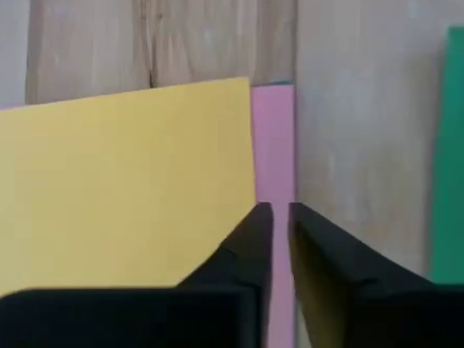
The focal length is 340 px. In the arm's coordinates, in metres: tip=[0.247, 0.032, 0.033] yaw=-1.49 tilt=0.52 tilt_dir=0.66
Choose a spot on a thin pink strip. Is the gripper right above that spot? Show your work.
Thin pink strip: pixel (273, 158)
Where the gripper would land: (305, 213)
Offset right in the picture ≈ -0.013 m
Offset up in the picture ≈ 0.024 m
Picture right, in the arm's axes = (cos(yaw), sin(yaw)) = (cos(-1.49), sin(-1.49)) = (0.081, -0.997)
Picture up, in the arm's axes = (-sin(yaw), cos(yaw)) = (0.997, 0.081)
Move = offset right · picture right + offset up · picture up = -0.013 · (0.081, -0.997) + 0.024 · (0.997, 0.081) = (0.023, 0.015) m
New position = tip + move = (0.247, 0.032) + (0.023, 0.015) = (0.270, 0.047) m
Length of the move = √(0.023² + 0.015²) = 0.027 m
Lined up (within 0.02 m)? 0.027 ≥ 0.02, so no
